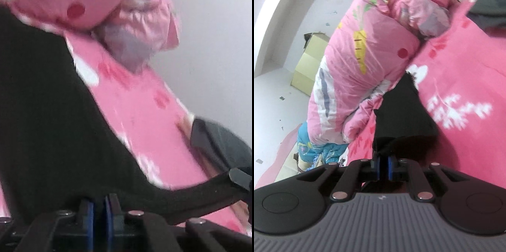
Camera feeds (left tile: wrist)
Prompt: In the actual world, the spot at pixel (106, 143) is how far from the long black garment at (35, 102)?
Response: Roughly 10.6 centimeters.

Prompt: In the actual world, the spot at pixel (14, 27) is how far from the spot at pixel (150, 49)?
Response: Roughly 39.0 centimeters.

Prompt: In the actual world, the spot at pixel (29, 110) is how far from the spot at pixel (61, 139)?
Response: Roughly 5.2 centimeters.

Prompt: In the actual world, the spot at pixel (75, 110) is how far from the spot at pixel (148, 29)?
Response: Roughly 41.8 centimeters.

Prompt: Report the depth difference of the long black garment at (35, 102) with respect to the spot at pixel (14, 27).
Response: Roughly -10.8 centimeters.

